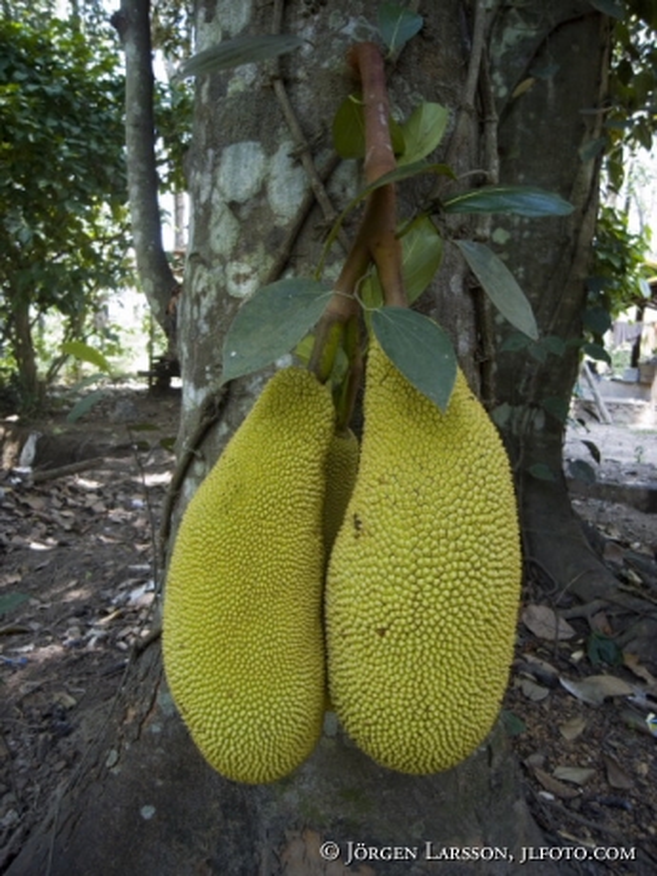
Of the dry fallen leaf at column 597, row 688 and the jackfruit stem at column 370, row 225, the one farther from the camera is the dry fallen leaf.
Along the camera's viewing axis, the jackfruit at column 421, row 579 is three feet out.
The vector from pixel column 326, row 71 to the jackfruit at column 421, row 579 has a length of two feet.
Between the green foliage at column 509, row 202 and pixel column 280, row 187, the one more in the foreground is the green foliage at column 509, row 202.
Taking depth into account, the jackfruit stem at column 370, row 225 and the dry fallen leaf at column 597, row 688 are five feet apart.
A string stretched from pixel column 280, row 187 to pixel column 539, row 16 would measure five feet.
